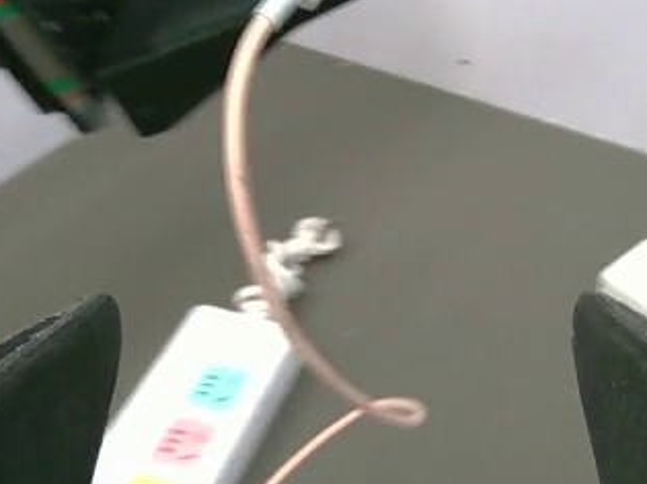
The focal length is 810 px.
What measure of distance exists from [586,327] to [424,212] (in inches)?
20.30

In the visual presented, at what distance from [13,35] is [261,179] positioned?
52.7 cm

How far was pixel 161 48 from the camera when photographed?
0.187 meters

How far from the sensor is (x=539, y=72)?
27.61 inches

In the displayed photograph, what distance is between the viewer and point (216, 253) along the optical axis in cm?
64.4

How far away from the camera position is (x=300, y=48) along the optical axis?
2.894 ft

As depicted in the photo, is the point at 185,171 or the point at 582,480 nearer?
the point at 582,480

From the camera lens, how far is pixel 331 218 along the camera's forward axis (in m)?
0.658

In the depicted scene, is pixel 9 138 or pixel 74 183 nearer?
pixel 74 183

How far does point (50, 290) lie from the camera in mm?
634

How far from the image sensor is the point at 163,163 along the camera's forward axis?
2.451 ft

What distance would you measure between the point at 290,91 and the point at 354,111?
8.2 cm

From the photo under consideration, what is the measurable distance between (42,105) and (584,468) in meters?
0.381

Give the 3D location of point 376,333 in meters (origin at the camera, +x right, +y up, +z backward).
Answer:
(0.038, -0.063, -0.561)

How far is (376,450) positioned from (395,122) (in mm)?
357

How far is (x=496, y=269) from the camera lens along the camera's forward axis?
0.594 meters

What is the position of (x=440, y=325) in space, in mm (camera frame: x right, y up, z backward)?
(82, -57, -559)

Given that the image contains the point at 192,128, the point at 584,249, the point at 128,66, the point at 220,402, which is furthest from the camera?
the point at 192,128

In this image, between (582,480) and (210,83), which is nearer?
(210,83)

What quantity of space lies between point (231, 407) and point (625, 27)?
0.421 metres

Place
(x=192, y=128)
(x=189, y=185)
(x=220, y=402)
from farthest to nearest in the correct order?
1. (x=192, y=128)
2. (x=189, y=185)
3. (x=220, y=402)

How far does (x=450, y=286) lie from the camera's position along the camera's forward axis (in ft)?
1.926

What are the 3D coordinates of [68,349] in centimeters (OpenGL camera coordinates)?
(-3.8, -1.6, -12.4)
